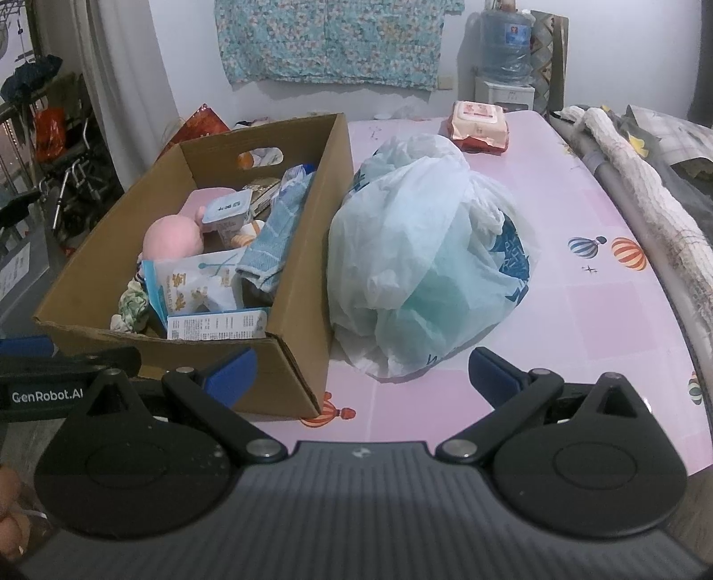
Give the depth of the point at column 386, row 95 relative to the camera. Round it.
1.78 m
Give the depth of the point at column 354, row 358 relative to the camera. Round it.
0.31 m
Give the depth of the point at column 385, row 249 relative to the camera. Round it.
0.24 m
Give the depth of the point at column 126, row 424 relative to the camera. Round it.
0.05 m
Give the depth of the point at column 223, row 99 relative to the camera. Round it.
1.74 m
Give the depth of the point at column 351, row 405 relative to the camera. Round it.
0.29 m
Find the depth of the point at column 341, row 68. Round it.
1.67 m
